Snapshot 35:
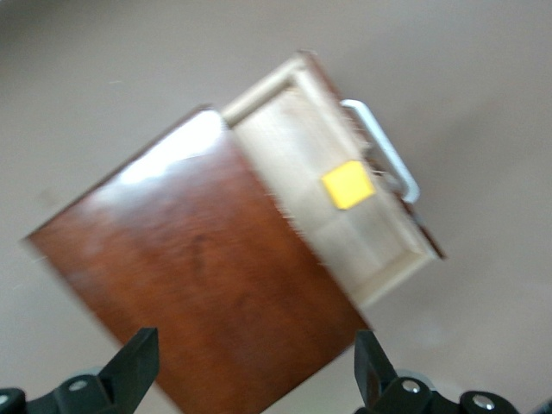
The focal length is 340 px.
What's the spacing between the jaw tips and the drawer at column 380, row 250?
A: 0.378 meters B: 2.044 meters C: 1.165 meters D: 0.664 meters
A
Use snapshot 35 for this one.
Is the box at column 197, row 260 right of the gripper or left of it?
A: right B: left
B
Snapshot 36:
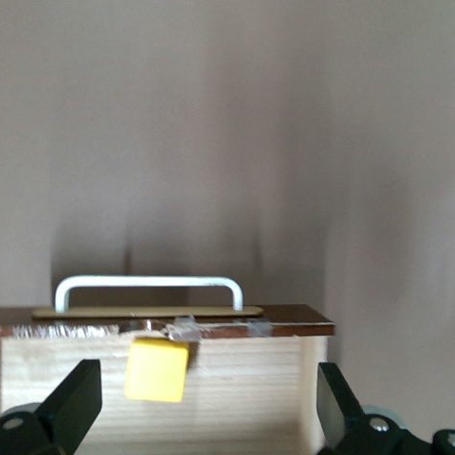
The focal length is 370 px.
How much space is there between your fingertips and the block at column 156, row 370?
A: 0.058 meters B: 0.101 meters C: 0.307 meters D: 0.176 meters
D
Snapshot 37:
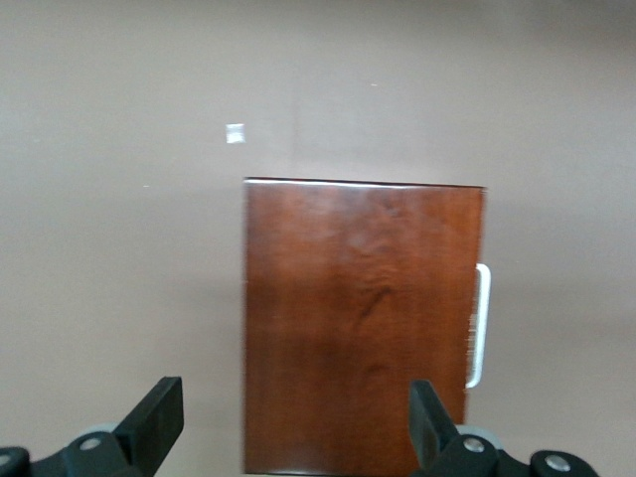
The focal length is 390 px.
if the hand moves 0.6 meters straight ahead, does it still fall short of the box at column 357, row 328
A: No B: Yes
A
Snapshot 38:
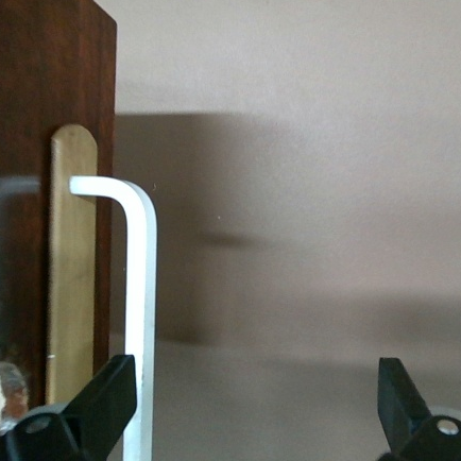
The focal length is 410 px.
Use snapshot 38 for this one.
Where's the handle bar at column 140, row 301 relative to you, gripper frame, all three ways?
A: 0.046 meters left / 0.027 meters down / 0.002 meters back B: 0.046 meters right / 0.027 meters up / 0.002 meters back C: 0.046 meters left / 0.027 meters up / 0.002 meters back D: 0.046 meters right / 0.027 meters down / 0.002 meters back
C
